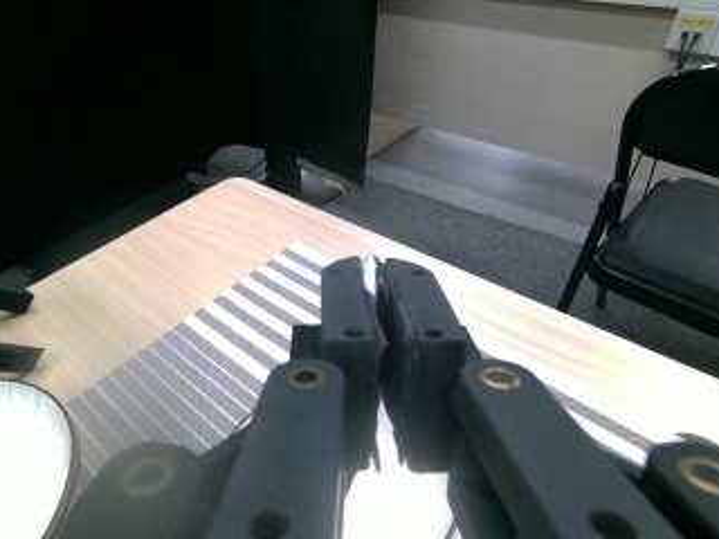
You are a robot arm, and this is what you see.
camera to pixel (371, 501) distance pls
[A] 313.8 cm
[B] 66.2 cm
[C] 144.1 cm
[D] 30.4 cm
D
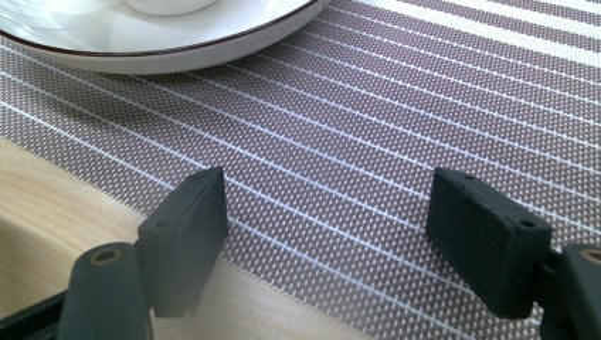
camera to pixel (588, 85) distance pls
[A] 13.8 cm
[B] 47.3 cm
[C] 25.6 cm
A
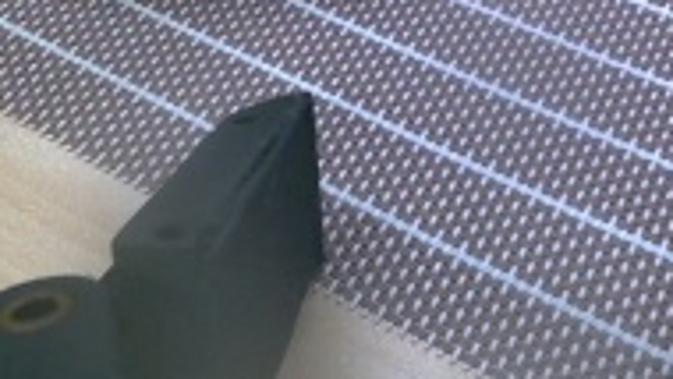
camera to pixel (61, 249) distance pls
[A] 7.3 cm
[B] 12.0 cm
[C] 32.0 cm
[D] 19.6 cm
B
